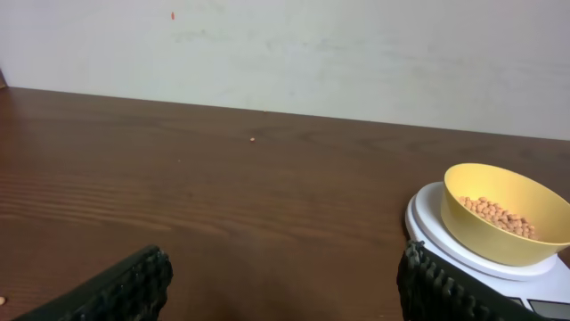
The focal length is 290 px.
Forward distance along the gripper's axis, fingertips to the pale yellow bowl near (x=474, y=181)? Use a full sentence.
Answer:
The gripper's remaining advance to be level with the pale yellow bowl is 0.221 metres.
According to the camera on the gripper, do we move up or down to point at the scale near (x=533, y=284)? Use a full sentence.
Answer:
To be aimed dead at the scale, I should move in my camera view down.
how far left or right do the fingers have to go to be in line with the scale
Use a full sentence.
Answer:
The lateral move that lines the hand up with the scale is 0.232 metres right.
State the lateral offset of the pale yellow bowl with respect to the gripper tips. Use a full sentence.
Answer:
Seen from the wrist camera, the pale yellow bowl is offset from the fingertips by 0.218 metres right.
